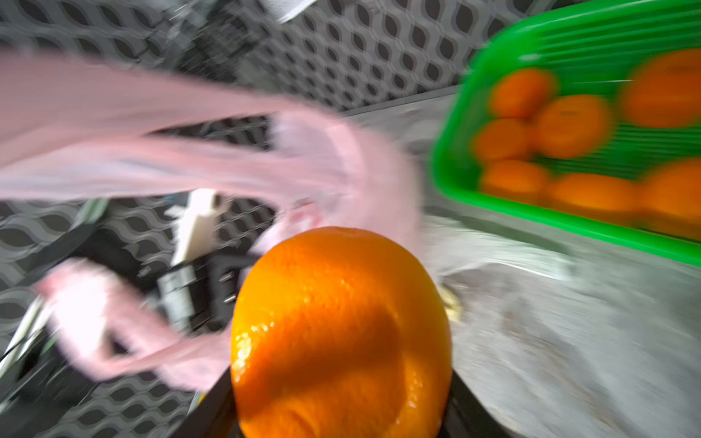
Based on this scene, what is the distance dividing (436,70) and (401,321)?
598mm

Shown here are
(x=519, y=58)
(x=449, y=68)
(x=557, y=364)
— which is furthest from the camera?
(x=449, y=68)

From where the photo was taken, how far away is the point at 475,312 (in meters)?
0.348

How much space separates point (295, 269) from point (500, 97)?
441 millimetres

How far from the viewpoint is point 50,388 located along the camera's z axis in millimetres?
229

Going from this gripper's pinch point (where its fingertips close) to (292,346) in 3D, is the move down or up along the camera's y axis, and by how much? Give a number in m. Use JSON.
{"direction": "up", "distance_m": 0.020}

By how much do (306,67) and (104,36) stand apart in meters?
0.430

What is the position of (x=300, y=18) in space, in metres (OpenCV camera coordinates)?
(-0.086, -0.404, 0.541)

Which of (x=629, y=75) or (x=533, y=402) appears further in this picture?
(x=629, y=75)

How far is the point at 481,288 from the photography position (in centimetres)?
35.4

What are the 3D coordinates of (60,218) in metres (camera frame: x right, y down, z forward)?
(-0.561, 0.008, 0.491)

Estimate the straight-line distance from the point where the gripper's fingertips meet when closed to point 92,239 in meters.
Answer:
0.258

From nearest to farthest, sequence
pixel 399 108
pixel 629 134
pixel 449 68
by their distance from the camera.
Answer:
pixel 629 134
pixel 449 68
pixel 399 108

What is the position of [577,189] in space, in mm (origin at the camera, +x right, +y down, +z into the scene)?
(258, -25, 266)

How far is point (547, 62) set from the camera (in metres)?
0.364

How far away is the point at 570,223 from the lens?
0.251m

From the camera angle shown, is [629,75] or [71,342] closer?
[71,342]

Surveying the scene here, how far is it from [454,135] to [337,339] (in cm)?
37.7

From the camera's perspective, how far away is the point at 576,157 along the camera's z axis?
0.331 metres

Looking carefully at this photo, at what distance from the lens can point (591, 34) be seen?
0.314 metres

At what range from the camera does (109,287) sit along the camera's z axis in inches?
8.51

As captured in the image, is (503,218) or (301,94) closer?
(503,218)

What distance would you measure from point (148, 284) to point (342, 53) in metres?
0.576

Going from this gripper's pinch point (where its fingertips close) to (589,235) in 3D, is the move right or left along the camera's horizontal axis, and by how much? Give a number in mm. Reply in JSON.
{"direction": "right", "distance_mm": 241}

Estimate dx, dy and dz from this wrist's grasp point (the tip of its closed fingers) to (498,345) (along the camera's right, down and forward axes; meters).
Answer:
(0.206, 0.110, 0.225)

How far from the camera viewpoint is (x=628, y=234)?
221 millimetres

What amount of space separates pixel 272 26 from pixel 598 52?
610 millimetres
